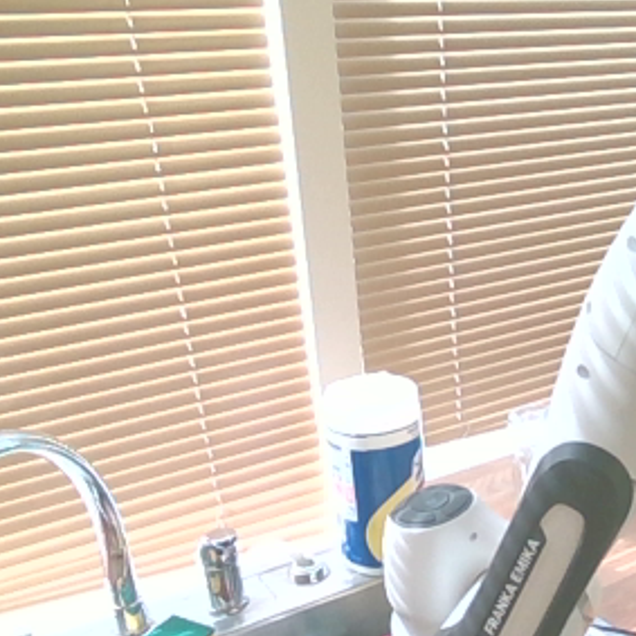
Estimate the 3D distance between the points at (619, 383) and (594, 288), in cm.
6.1
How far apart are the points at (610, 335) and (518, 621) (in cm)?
19.4
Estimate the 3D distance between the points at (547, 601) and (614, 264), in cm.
21.2
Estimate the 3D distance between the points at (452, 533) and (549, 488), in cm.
16.2
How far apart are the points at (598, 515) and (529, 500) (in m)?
0.044
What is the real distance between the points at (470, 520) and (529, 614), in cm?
13.2
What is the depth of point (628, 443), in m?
0.527
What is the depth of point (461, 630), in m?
0.603
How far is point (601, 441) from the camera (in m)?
0.530
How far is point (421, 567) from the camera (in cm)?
69.3
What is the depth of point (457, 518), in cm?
68.6
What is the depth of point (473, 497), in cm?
70.9
